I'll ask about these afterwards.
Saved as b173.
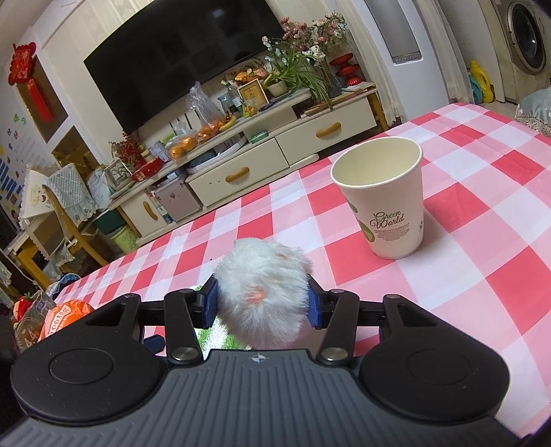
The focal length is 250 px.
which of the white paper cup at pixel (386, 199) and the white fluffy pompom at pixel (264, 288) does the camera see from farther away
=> Between the white paper cup at pixel (386, 199) and the white fluffy pompom at pixel (264, 288), the more distant from the lens is the white paper cup.
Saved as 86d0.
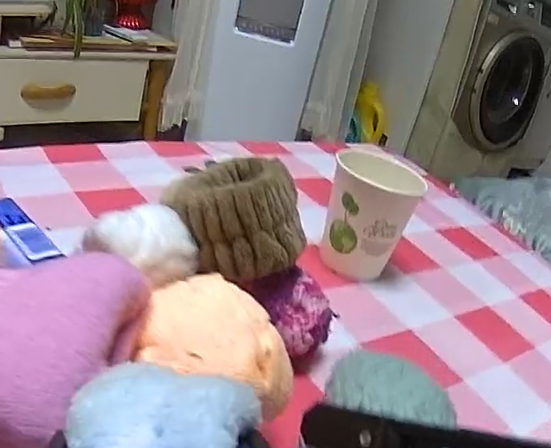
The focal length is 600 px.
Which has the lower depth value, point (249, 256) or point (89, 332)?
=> Checking point (249, 256) against point (89, 332), the one with less depth is point (89, 332).
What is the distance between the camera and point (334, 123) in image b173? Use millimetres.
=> Relative to the camera, point (334, 123) in image b173 sits at a depth of 1189 mm.
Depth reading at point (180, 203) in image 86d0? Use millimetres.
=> The depth of point (180, 203) in image 86d0 is 307 mm.
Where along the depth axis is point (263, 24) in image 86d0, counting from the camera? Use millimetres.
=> The distance between the lens and point (263, 24) in image 86d0 is 1505 mm.
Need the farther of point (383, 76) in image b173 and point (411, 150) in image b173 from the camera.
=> Between point (383, 76) in image b173 and point (411, 150) in image b173, the object deeper in the scene is point (383, 76) in image b173.
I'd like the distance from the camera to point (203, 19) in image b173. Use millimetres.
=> The depth of point (203, 19) in image b173 is 1104 mm.
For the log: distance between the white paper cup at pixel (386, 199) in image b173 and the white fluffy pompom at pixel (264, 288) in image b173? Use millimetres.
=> The white paper cup at pixel (386, 199) in image b173 and the white fluffy pompom at pixel (264, 288) in image b173 are 101 mm apart.
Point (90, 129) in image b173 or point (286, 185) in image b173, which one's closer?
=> Of point (286, 185) in image b173 and point (90, 129) in image b173, the lower depth value goes to point (286, 185) in image b173.
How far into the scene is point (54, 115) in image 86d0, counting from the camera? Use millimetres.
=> Along the camera's viewing axis, point (54, 115) in image 86d0 is 1383 mm out.
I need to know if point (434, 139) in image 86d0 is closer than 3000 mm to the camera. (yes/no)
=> Yes.
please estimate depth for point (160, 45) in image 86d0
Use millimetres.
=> As far as I can tell, point (160, 45) in image 86d0 is 1489 mm from the camera.
